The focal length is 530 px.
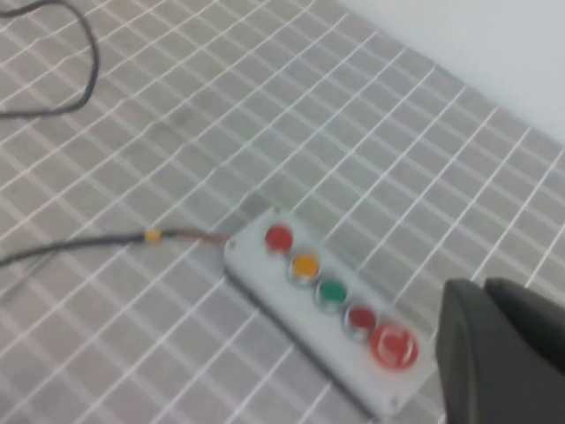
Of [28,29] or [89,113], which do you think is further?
[28,29]

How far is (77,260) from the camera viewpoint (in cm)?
53.5

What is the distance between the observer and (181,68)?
2.243 feet

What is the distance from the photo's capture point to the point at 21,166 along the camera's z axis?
585mm

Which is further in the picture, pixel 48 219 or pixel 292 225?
pixel 48 219

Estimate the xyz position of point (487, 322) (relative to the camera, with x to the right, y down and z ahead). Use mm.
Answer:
(33, 16, 84)

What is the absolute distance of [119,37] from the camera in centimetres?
70.2

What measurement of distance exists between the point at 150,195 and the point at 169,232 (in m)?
0.053

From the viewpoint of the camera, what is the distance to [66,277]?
0.525 m

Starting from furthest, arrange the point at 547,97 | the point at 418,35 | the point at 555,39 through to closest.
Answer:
the point at 418,35 → the point at 547,97 → the point at 555,39

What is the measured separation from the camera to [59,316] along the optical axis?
0.505 meters

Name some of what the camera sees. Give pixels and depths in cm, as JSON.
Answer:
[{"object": "switch", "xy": [331, 305], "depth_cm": 45.2}]

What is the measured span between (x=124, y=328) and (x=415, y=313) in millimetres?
286

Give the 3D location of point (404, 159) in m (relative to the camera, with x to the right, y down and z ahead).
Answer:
(0.156, -0.071, 0.645)

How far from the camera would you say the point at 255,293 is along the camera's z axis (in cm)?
49.2

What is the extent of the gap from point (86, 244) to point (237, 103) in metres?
0.252

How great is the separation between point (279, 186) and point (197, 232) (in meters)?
0.109

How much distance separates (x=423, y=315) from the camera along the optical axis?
1.775 ft
